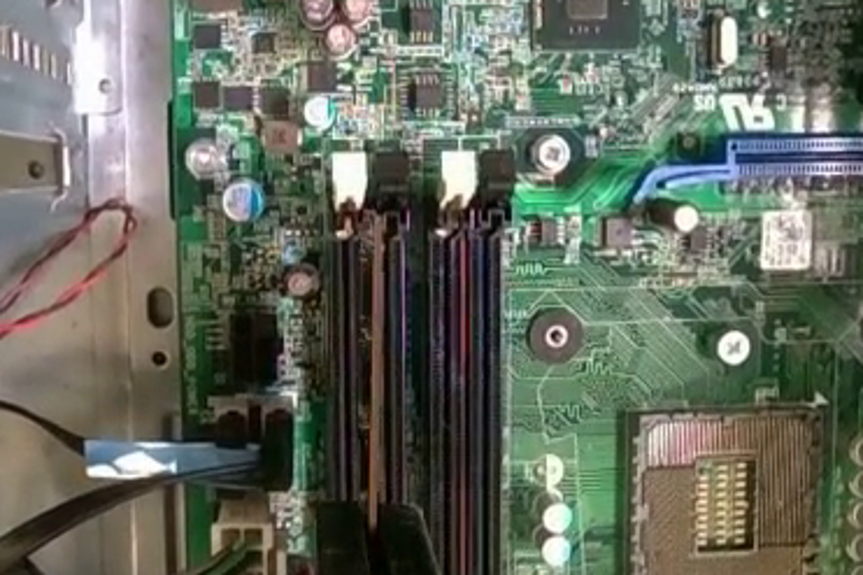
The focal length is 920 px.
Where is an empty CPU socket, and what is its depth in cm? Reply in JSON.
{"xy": [722, 497], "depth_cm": 20.3}
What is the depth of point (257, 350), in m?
0.189
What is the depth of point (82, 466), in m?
0.206
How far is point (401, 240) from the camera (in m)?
0.188
